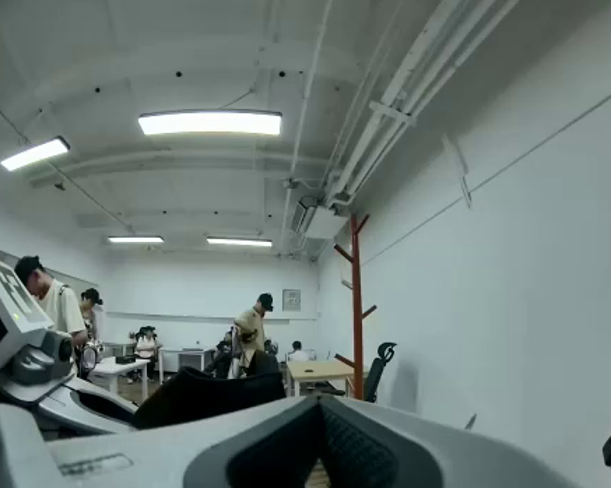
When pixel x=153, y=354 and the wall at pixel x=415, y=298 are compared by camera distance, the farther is pixel x=153, y=354.
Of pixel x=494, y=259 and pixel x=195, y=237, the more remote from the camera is pixel x=195, y=237.
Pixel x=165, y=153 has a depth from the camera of 8.3 ft.
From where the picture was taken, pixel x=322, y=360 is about 13.6 ft away.
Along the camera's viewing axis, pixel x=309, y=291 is 16.6 ft out.
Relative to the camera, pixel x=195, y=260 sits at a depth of 15.8 ft.
